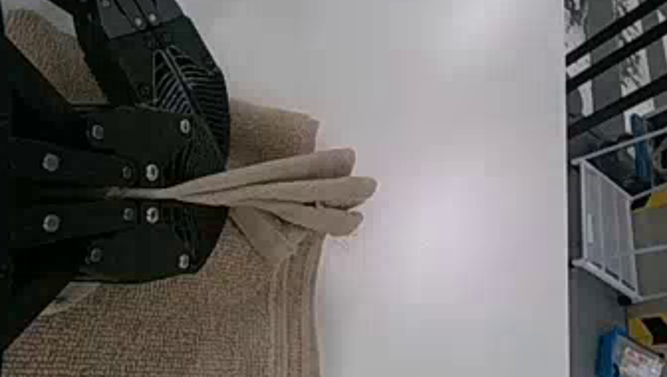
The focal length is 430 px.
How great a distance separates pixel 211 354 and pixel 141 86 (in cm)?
13.6

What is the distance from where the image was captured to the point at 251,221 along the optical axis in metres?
0.243

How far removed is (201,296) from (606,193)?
2171 millimetres

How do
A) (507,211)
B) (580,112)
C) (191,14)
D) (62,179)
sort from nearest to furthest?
(62,179), (191,14), (507,211), (580,112)

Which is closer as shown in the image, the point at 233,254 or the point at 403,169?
the point at 233,254

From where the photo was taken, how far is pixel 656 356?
155.2cm

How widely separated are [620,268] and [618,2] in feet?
8.106

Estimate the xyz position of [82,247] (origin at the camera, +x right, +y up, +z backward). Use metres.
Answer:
(-0.082, -0.019, -0.149)

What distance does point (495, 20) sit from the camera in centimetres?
49.1

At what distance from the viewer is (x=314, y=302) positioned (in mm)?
249

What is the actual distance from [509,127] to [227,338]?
340 millimetres

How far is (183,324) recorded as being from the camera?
0.218 m

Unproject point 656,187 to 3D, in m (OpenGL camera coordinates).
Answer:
(1.564, 0.005, -1.947)

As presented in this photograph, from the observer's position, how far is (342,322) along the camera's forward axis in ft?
0.891

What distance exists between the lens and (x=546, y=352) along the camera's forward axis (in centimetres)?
33.9

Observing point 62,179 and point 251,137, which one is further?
point 251,137

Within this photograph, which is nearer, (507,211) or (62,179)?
(62,179)

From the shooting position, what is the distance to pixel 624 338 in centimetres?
160.1

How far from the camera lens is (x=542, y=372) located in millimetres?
330

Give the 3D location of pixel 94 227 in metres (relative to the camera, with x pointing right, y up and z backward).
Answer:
(-0.077, -0.012, -0.145)

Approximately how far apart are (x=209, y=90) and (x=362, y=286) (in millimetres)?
155

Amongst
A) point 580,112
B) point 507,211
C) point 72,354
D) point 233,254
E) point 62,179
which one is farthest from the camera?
point 580,112

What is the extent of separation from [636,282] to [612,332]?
11.56 inches
